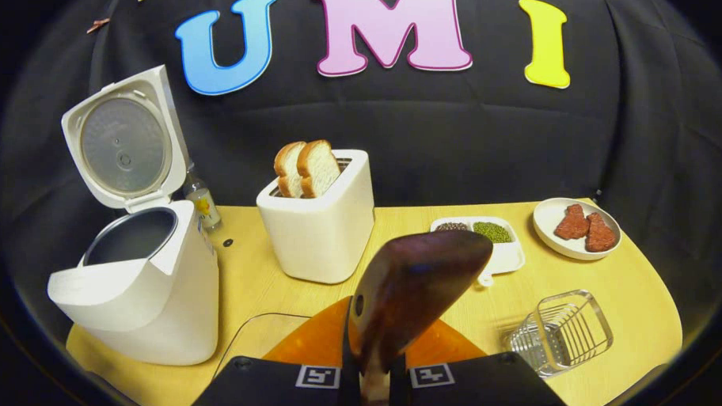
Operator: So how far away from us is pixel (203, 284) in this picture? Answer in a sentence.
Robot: It's 0.279 m away.
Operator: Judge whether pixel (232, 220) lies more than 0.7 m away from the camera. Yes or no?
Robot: no
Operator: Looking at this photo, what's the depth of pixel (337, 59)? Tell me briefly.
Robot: Around 0.475 m.
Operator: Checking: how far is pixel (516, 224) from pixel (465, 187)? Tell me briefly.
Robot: Roughly 0.215 m.
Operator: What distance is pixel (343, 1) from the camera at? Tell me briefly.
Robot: Looks like 0.391 m.
